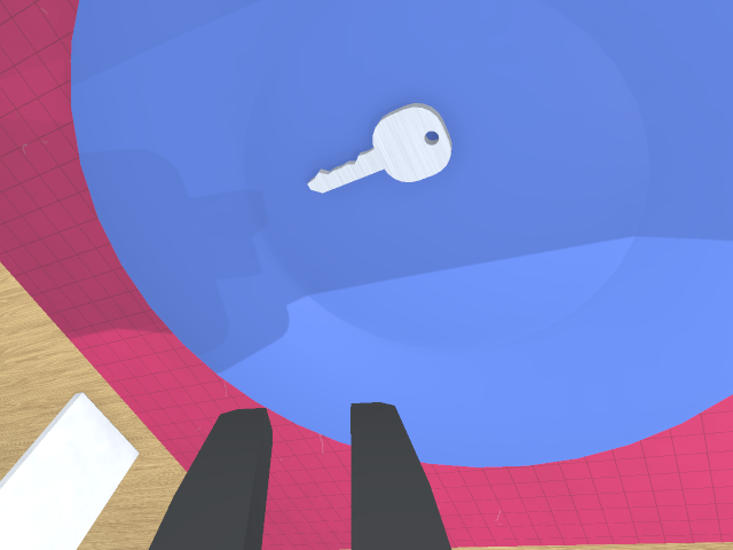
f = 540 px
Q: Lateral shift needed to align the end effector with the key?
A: Approximately 21 mm to the right.
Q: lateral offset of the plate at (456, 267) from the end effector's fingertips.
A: Should be 42 mm to the right.
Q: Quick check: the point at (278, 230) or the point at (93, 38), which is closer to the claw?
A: The point at (278, 230), it's closer.
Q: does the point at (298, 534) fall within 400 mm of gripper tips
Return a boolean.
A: true
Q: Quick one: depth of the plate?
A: Maybe 172 mm.
